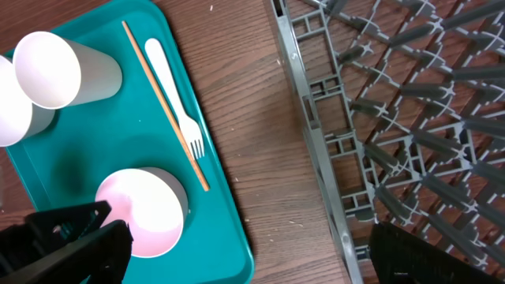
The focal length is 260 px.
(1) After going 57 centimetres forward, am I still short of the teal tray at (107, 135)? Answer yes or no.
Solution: no
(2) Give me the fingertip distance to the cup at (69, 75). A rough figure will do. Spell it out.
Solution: twenty-seven centimetres
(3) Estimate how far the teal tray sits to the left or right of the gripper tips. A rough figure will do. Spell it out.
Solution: left twenty centimetres
